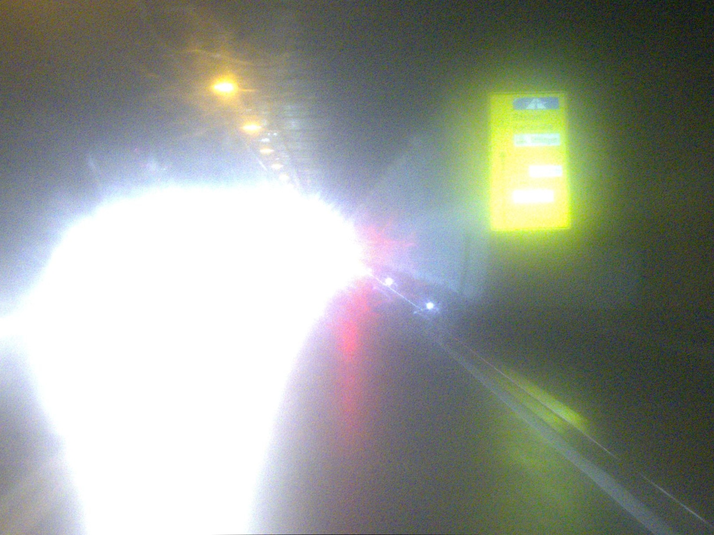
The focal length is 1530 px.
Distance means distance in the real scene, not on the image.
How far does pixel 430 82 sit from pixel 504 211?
10.6 ft

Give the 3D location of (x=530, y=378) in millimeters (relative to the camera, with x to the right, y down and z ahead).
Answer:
(3751, 2389, 33147)

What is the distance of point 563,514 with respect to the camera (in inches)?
1294

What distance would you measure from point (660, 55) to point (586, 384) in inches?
283

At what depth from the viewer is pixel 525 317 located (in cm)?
3323

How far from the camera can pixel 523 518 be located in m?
32.9

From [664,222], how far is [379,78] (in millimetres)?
6852

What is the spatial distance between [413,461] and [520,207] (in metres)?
5.94

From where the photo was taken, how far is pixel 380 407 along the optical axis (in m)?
33.3

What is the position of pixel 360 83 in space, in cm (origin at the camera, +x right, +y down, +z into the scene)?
(7, -397, 3310)

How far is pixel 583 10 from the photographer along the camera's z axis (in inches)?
1292

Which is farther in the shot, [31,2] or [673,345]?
[673,345]

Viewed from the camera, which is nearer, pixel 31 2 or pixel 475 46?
pixel 31 2

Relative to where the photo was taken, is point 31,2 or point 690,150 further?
point 690,150

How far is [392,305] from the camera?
3318 centimetres

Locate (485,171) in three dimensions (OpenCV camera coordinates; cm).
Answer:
(279, -207, 3325)

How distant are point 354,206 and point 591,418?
22.5 ft

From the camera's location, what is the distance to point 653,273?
3294 centimetres

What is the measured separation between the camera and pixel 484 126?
109 feet

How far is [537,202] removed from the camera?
1306 inches

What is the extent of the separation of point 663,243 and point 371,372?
6.85 meters
